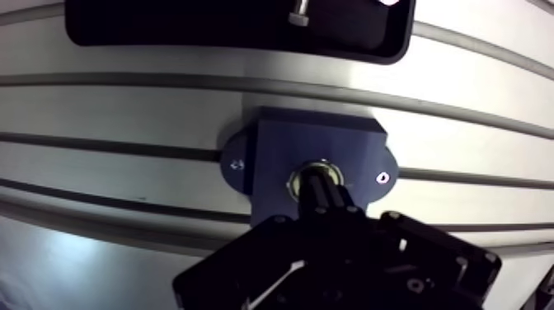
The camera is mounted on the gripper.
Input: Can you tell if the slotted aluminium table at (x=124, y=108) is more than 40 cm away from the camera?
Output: nope
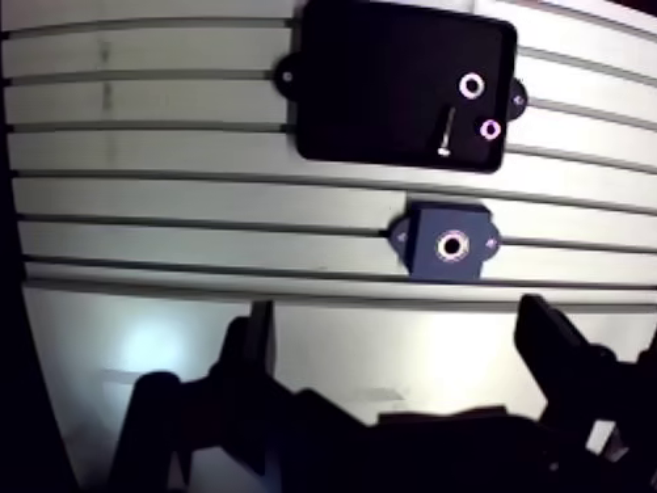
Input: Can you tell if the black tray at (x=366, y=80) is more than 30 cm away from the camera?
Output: yep
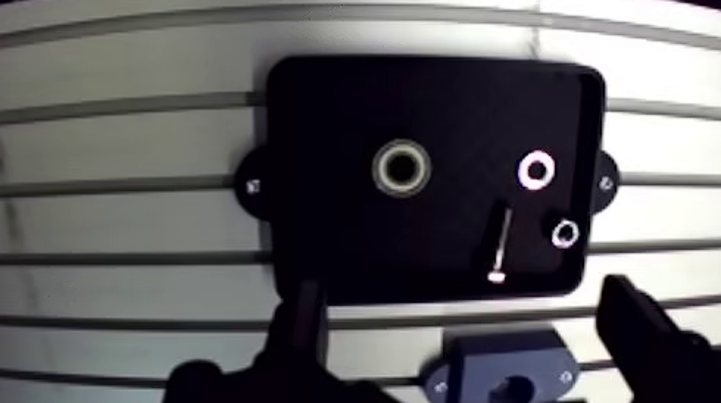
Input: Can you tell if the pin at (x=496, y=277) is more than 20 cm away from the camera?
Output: yep
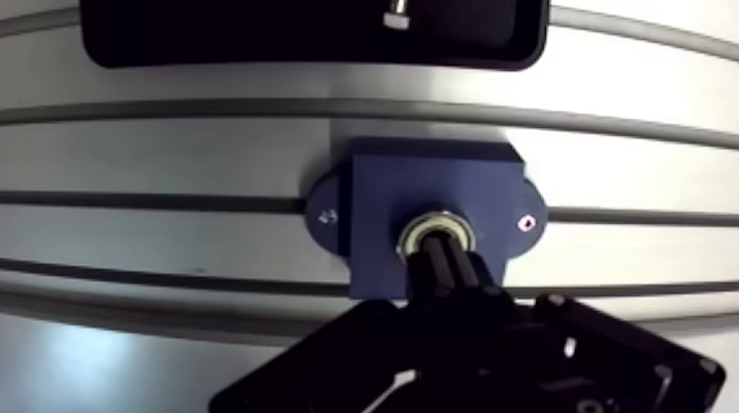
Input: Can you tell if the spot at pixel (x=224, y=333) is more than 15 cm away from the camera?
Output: yep
